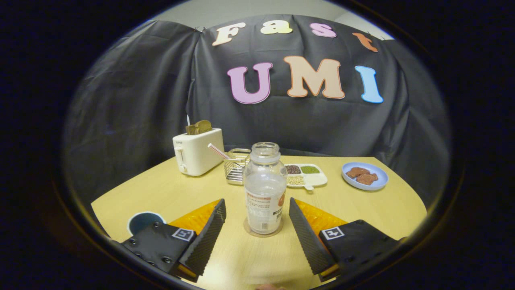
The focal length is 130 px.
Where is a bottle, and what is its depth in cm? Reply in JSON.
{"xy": [265, 173], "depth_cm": 15.6}
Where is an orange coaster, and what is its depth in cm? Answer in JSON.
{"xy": [249, 230], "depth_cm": 21.1}
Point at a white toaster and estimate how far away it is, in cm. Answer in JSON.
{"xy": [197, 158], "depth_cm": 42.2}
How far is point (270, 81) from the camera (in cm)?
69.4
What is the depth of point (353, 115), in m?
0.585
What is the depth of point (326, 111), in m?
0.640
